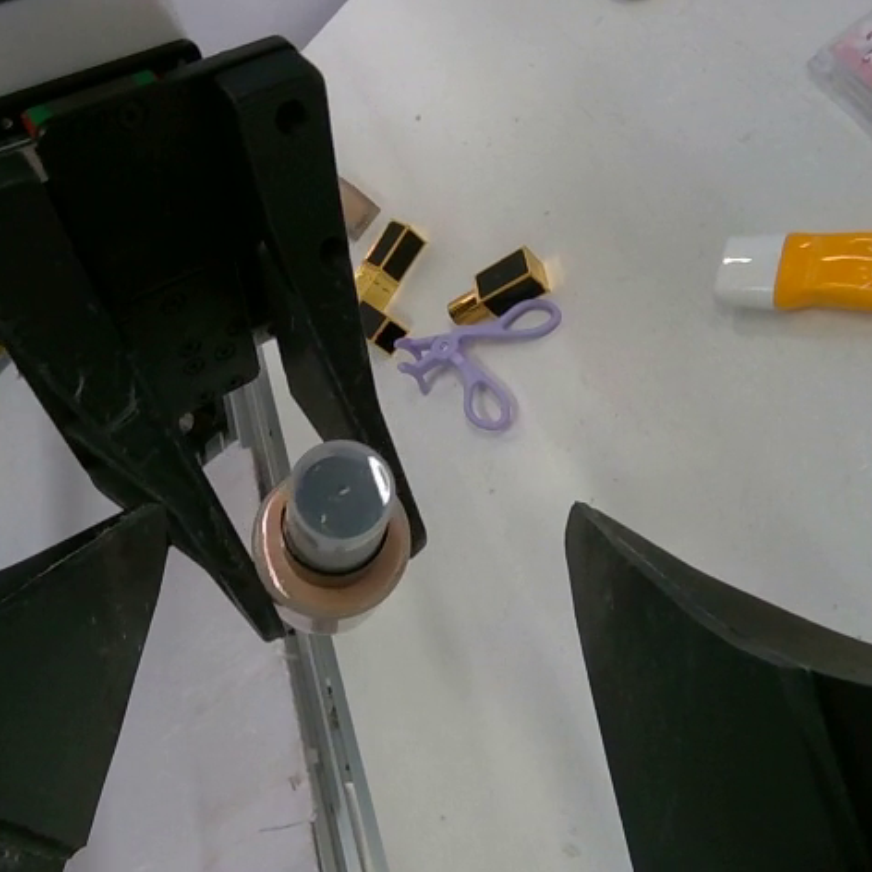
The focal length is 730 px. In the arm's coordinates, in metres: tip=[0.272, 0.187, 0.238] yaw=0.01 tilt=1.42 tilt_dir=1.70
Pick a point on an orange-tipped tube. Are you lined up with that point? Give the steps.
Orange-tipped tube: pixel (869, 276)
Going straight down, the gripper lands at: (367, 519)
Offset right in the picture ≈ 0.107 m
Offset up in the picture ≈ 0.147 m
Picture right, in the arm's axes = (cos(yaw), sin(yaw)) = (cos(0.01), sin(0.01)) = (1.000, 0.010)
Picture up, in the arm's axes = (-sin(yaw), cos(yaw)) = (-0.010, 1.000)
Move = offset right * picture right + offset up * picture up = 0.107 * (1.000, 0.010) + 0.147 * (-0.010, 1.000) = (0.106, 0.148) m
Target = tip + move = (0.272, 0.187) + (0.106, 0.148) = (0.378, 0.335) m
Length of the move = sqrt(0.106^2 + 0.148^2) = 0.182 m
Lined up (within 0.02 m)? 0.182 >= 0.02, so no
